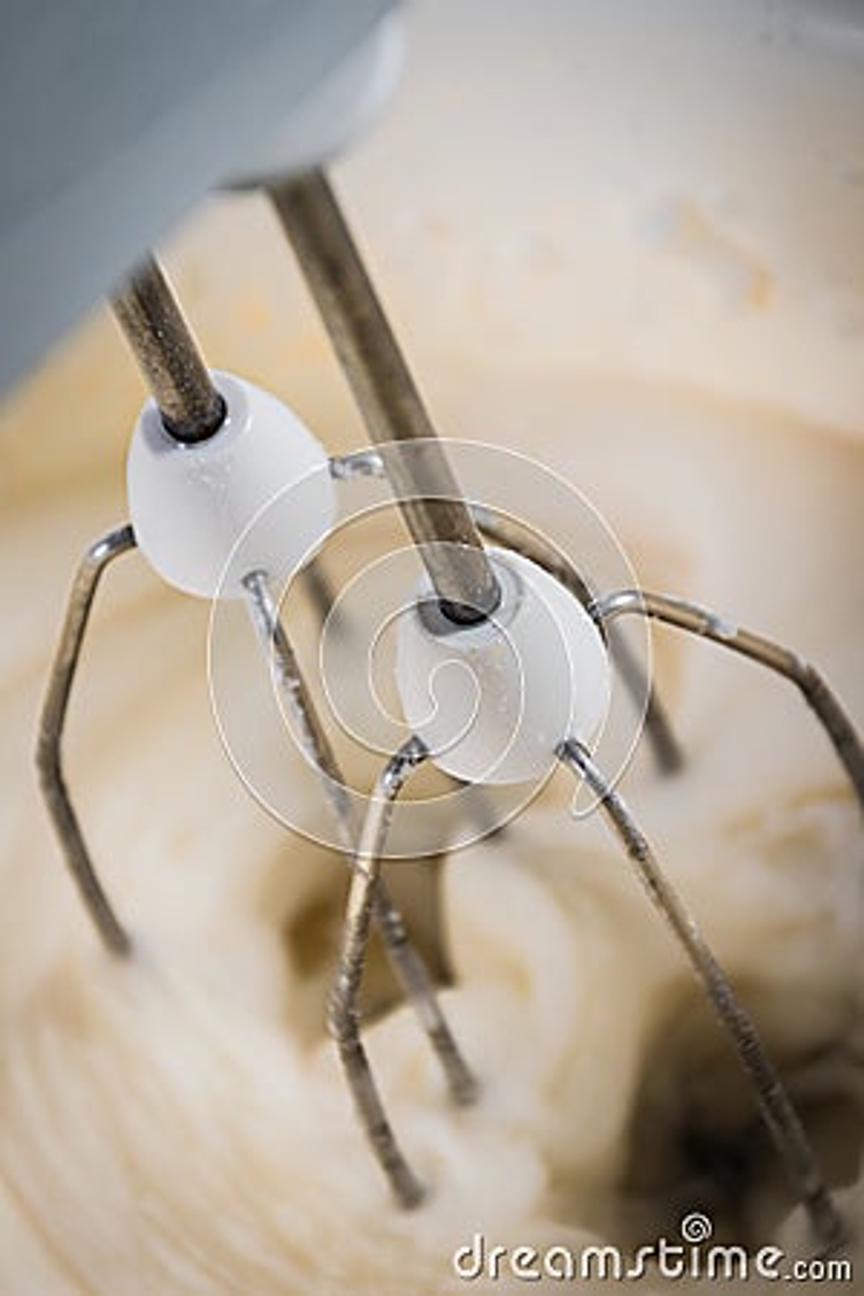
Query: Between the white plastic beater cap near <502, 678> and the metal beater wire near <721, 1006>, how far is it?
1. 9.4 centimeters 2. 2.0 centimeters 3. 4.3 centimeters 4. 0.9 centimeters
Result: 3
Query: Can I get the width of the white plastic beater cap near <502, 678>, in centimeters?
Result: 1.7 centimeters.
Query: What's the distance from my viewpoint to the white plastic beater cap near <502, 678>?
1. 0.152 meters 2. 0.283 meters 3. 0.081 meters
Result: 2
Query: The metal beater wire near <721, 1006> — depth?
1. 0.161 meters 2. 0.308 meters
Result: 2
